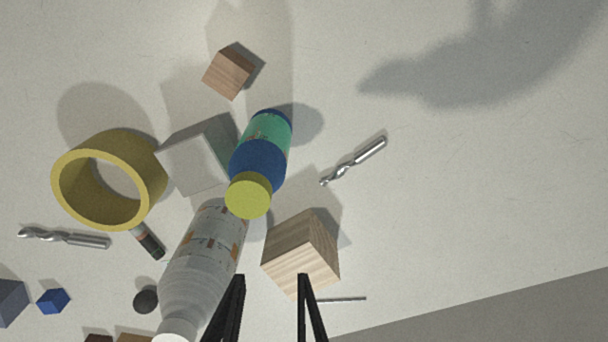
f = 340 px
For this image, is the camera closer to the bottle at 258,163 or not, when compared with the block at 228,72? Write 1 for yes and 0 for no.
1

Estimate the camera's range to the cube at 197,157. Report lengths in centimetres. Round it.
around 30 centimetres

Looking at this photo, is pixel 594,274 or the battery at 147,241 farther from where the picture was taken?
pixel 594,274

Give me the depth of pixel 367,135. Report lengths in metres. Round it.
around 0.34 metres

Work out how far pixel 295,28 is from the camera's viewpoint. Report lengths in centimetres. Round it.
around 29 centimetres

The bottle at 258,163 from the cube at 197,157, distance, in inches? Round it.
around 4 inches

